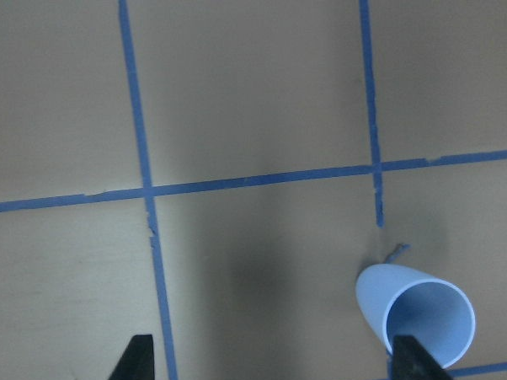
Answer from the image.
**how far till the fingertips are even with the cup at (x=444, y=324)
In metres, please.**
0.236 meters forward.

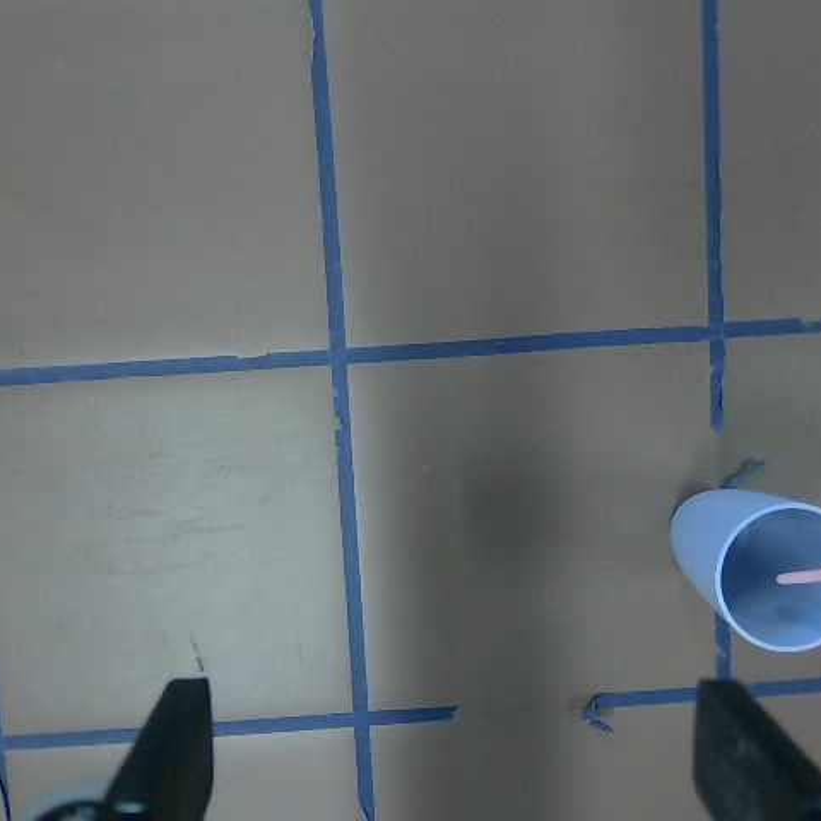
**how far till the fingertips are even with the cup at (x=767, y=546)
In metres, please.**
0.328 meters forward.

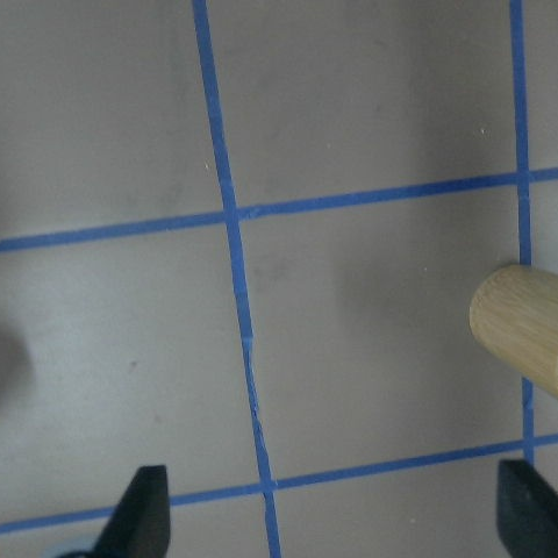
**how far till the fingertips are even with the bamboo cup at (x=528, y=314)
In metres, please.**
0.215 meters forward.

